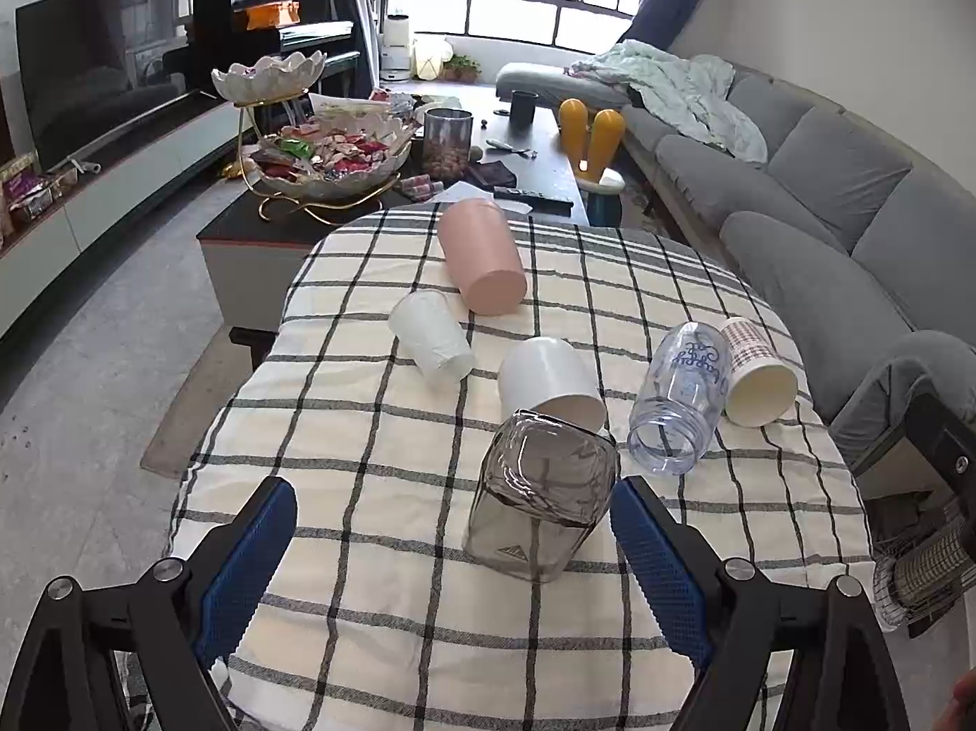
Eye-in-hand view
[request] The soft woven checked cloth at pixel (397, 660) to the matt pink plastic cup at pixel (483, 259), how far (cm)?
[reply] 31.5
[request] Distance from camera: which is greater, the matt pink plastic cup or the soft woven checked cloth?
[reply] matt pink plastic cup
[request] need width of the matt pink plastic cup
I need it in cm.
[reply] 6.7
